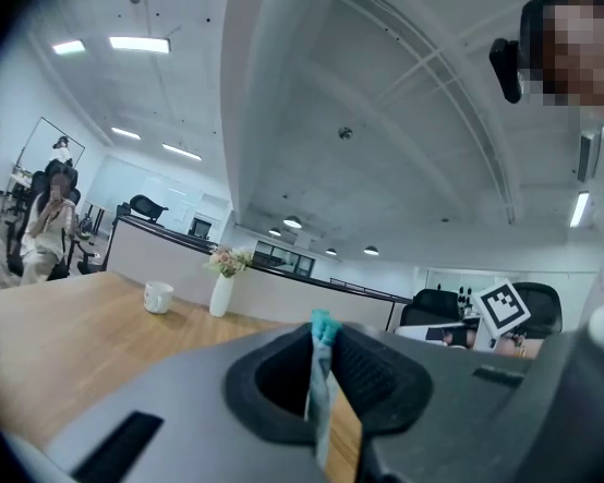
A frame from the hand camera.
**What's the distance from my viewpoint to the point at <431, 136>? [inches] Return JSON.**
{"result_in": 76.2}

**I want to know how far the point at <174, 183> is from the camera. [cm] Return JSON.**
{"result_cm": 415.0}

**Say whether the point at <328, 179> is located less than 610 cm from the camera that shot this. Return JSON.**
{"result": true}

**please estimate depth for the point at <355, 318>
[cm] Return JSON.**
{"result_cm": 100.0}

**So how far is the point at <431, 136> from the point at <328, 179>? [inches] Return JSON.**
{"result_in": 97.5}

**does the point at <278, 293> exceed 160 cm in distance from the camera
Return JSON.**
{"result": false}

